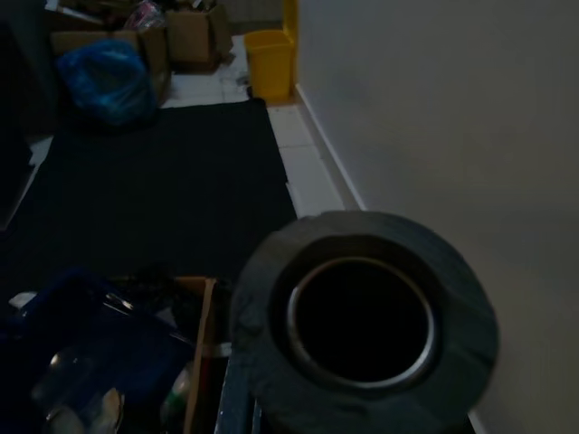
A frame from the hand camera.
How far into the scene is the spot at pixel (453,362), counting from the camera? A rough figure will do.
Maybe 8 cm.
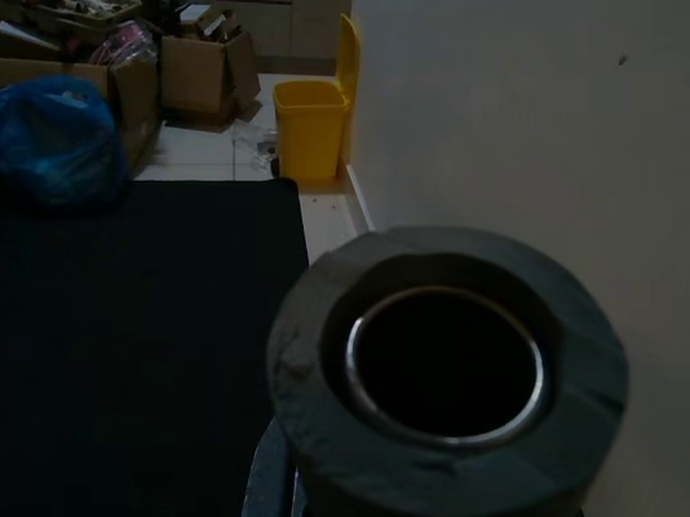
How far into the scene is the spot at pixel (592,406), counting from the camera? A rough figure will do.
Maybe 8 cm.
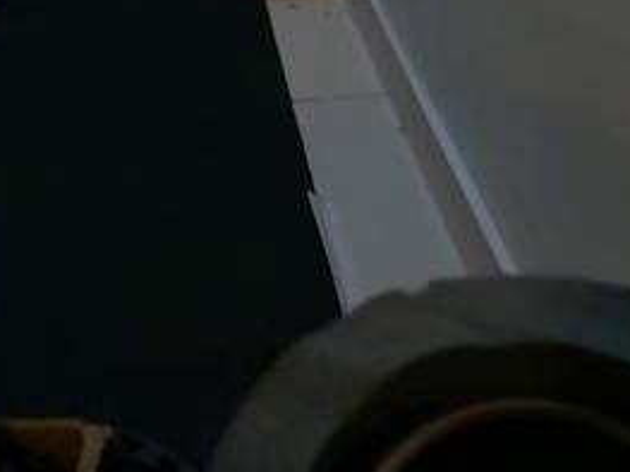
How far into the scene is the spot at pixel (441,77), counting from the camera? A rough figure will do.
Maybe 129 cm.
